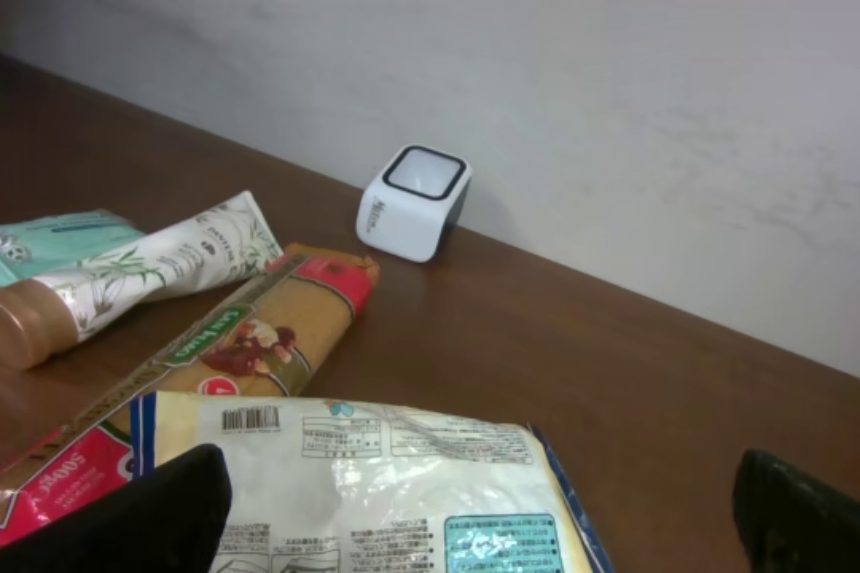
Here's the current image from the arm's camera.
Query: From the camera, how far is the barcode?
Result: 25.1 centimetres
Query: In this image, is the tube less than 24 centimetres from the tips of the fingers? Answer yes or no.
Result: no
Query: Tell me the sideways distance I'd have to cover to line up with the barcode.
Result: 10.8 centimetres left
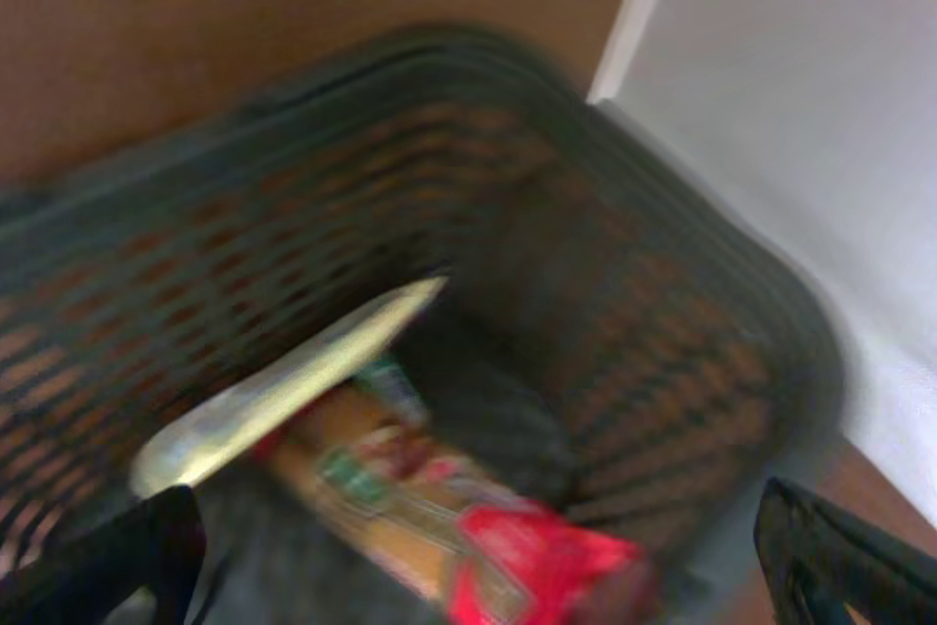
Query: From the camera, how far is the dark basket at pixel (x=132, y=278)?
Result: 28.9 centimetres
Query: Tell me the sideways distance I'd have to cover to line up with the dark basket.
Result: 18.1 centimetres left
